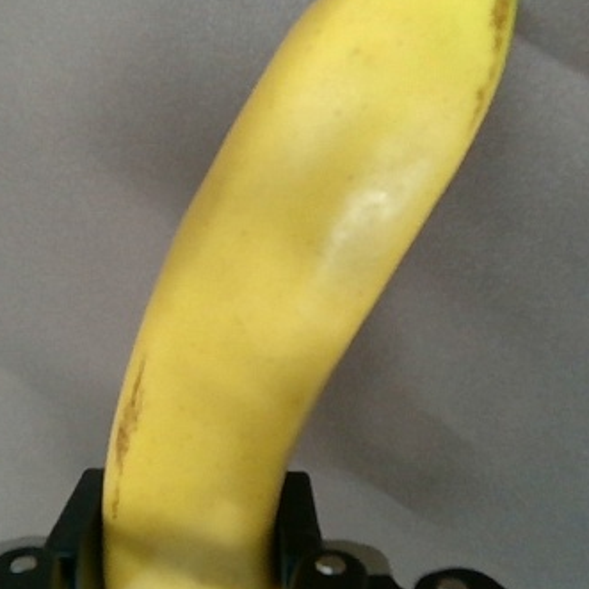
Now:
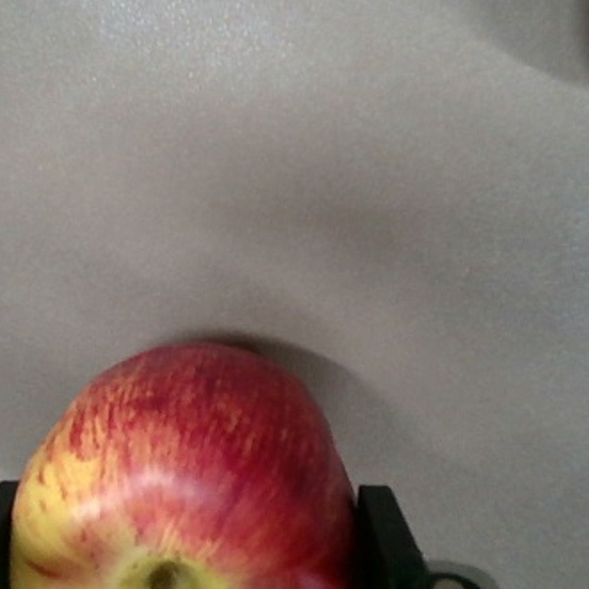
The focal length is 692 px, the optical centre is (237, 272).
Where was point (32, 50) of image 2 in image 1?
out of view
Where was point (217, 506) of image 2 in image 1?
out of view
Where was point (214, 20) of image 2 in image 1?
out of view
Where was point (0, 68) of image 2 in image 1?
out of view
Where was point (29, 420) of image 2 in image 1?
out of view
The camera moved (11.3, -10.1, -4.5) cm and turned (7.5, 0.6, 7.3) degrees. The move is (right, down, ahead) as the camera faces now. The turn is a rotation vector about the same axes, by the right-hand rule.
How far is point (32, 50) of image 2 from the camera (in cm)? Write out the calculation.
In image 1: out of view, so can't triangulate
Depth ≈ 16.6 cm
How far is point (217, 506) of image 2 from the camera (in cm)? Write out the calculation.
In image 1: out of view, so can't triangulate
Depth ≈ 12.2 cm
